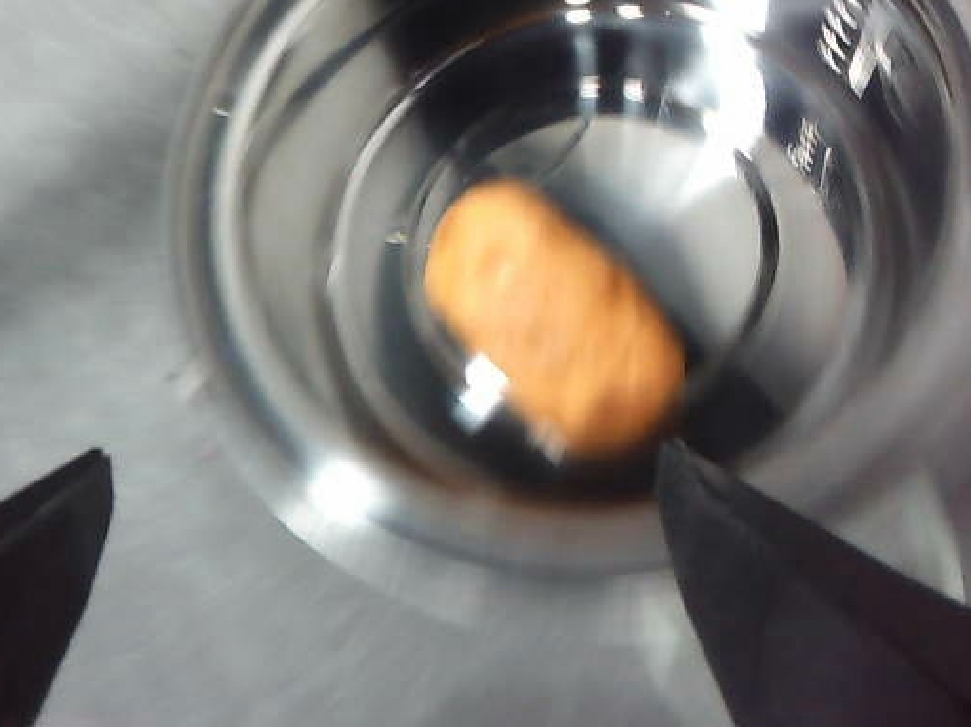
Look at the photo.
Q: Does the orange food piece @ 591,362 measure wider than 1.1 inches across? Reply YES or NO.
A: YES
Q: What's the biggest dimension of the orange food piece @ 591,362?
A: 3.7 inches
